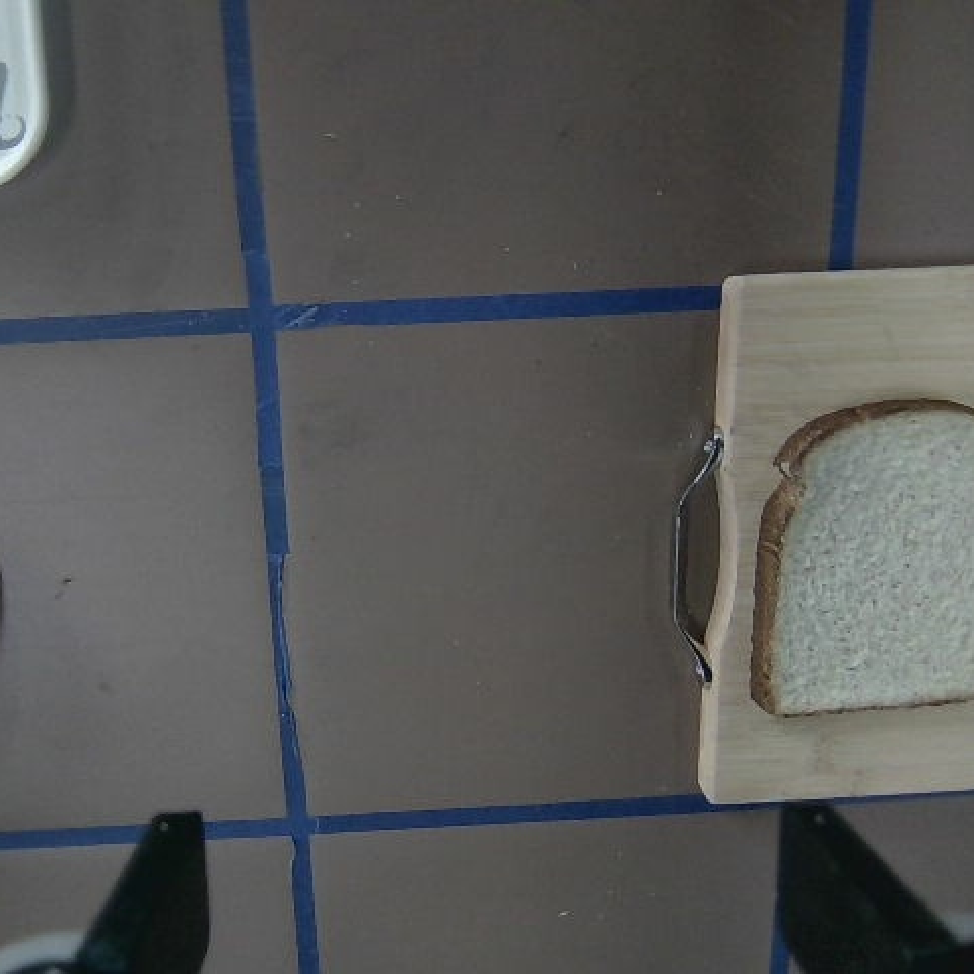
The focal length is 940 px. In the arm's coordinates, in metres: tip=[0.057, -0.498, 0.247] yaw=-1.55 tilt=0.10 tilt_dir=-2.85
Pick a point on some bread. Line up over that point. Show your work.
Bread: at (891, 516)
Going straight down, the gripper lands at: (429, 502)
Offset right in the picture: about 0.190 m
Offset up in the picture: about -0.005 m
Picture right, in the arm's axes = (cos(yaw), sin(yaw)) = (cos(-1.55), sin(-1.55)) = (0.021, -1.000)
Picture up, in the arm's axes = (-sin(yaw), cos(yaw)) = (1.000, 0.021)
Move = offset right * picture right + offset up * picture up = 0.190 * (0.021, -1.000) + (-0.005) * (1.000, 0.021) = (-0.001, -0.190) m
Target = tip + move = (0.057, -0.498) + (-0.001, -0.190) = (0.056, -0.688) m
Distance to move = sqrt((-0.001)^2 + (-0.190)^2) = 0.190 m
Already lined up (within 0.02 m)? 0.190 >= 0.02, so no
